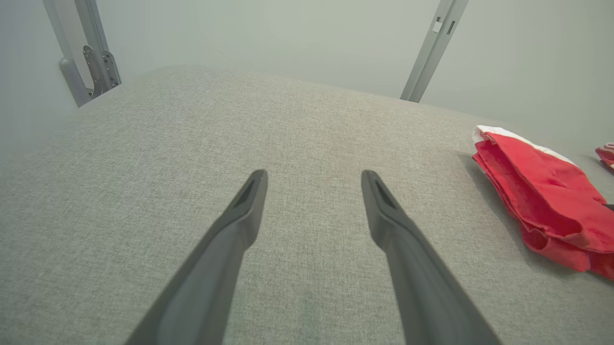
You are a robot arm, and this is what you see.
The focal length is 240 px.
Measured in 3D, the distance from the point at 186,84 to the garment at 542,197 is 41 centimeters.
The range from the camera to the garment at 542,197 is 19 centimeters.
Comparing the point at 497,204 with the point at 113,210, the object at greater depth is the point at 497,204.
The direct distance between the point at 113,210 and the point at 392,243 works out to 19 centimeters.
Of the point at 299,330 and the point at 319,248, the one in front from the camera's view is the point at 299,330.
